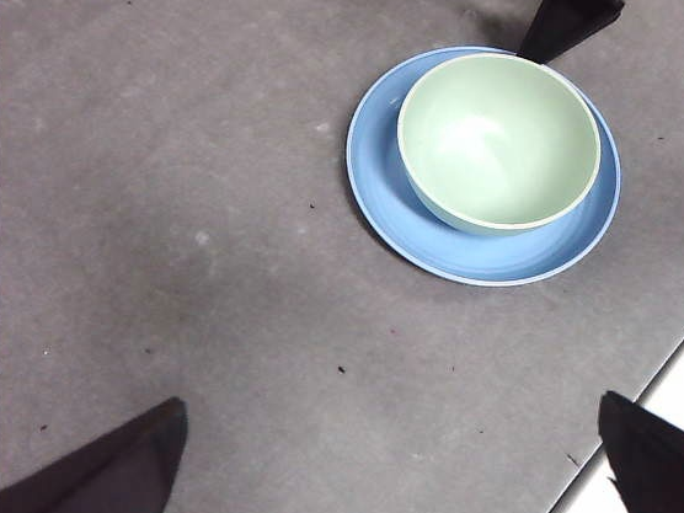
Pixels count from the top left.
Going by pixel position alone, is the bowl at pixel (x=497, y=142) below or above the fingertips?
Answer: In the image, the bowl at pixel (x=497, y=142) is above the fingertips.
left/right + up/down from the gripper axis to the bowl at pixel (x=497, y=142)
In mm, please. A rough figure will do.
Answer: Move 77 mm right and 18 mm up.
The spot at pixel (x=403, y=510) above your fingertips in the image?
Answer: No.
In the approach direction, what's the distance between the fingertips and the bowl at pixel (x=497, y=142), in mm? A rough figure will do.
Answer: Around 330 mm to go.
